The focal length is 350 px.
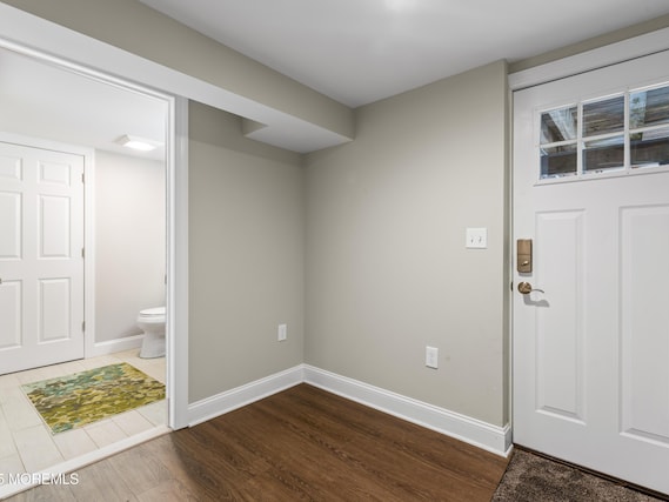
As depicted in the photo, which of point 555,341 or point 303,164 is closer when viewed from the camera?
point 555,341

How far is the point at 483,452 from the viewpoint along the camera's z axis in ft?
6.53

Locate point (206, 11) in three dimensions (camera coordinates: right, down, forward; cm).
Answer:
(-59, -111, 161)

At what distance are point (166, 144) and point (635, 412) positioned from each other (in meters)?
3.09

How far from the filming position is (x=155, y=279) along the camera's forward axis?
438 cm

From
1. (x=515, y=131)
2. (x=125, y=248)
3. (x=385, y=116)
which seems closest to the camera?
(x=515, y=131)

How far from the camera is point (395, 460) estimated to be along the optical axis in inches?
75.9

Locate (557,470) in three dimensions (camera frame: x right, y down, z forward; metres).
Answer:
(1.19, 1.17, 1.82)

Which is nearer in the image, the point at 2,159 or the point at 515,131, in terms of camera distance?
the point at 515,131

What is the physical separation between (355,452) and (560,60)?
2.48 metres

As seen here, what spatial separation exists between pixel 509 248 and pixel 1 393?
158 inches

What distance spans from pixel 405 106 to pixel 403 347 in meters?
1.69

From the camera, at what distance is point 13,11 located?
129cm

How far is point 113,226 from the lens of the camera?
13.2ft

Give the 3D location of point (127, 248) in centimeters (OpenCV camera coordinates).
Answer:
(-246, -3, 413)

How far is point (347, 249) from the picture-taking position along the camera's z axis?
279 centimetres

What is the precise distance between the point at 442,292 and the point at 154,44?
2.06 metres

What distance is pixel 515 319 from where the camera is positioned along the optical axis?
81.3 inches

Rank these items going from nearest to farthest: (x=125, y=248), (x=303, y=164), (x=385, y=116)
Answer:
1. (x=385, y=116)
2. (x=303, y=164)
3. (x=125, y=248)

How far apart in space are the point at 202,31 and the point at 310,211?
1583 millimetres

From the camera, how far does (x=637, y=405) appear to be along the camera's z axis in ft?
5.62

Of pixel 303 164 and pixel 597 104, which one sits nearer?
pixel 597 104

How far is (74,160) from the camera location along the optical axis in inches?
146
